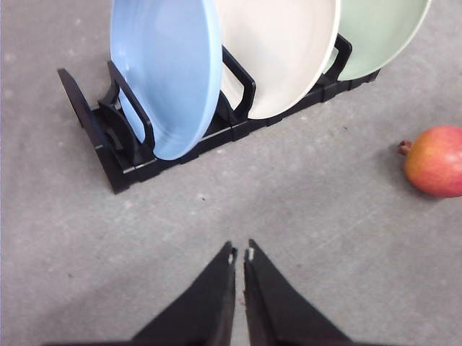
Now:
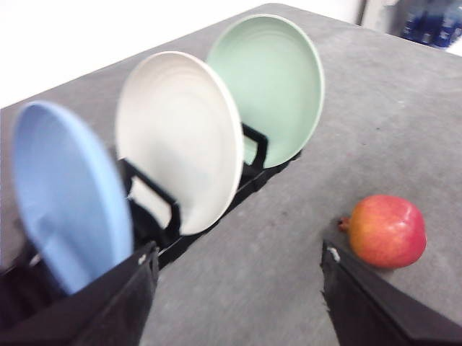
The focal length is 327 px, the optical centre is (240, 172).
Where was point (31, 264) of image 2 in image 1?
[115, 107]
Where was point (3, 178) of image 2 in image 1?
[91, 33]
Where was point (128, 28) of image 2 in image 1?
out of view
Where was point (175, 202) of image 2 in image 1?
[253, 83]
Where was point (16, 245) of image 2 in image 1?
[99, 93]
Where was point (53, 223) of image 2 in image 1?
[139, 77]
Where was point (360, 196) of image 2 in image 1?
[424, 131]
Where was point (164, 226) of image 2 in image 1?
[234, 107]
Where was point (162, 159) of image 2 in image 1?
[244, 44]
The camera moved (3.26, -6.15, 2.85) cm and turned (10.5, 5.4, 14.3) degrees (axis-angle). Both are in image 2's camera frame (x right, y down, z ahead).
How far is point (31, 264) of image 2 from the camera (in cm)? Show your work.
In image 1: (115, 107)
Lens distortion: small
Corrected for the turn = (115, 107) rotated by (-10.5, -5.4, -14.3) degrees = (75, 203)
Parallax in y = 203 − 264 = -61 px
Pixels from centre = 203 − 172 = 31 px
Depth = (focal length × move down − pixels from centre × move ahead) ÷ parallax = (327 × (-6.15) − 31 × 2.85) ÷ (-61) = (-2011.05 − 88.35) ÷ (-61) = -2099.4 ÷ (-61) = 34.4 cm
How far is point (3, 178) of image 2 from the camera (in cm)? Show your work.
In image 1: (91, 33)
Lens distortion: small
Corrected for the turn = (91, 33) rotated by (-10.5, -5.4, -14.3) degrees = (38, 138)
Parallax in y = 138 − 178 = -40 px
Pixels from centre = 138 − 172 = -34 px
Depth = (focal length × move down − pixels from centre × move ahead) ÷ parallax = (327 × (-6.15) − (-34) × 2.85) ÷ (-40) = (-2011.05 − (-96.9)) ÷ (-40) = -1914.15 ÷ (-40) = 47.9 cm
